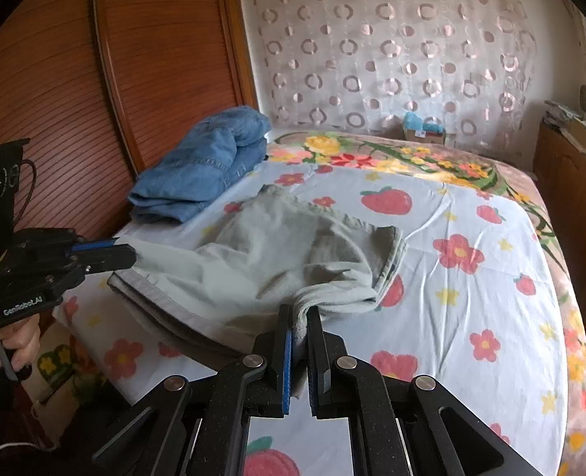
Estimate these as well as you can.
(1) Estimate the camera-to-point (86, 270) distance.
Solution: ~0.130 m
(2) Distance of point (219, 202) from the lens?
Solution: ~0.414 m
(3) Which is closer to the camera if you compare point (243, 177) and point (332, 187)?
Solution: point (332, 187)
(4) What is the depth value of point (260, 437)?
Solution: ~0.143 m
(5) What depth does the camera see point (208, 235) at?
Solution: ~0.345 m
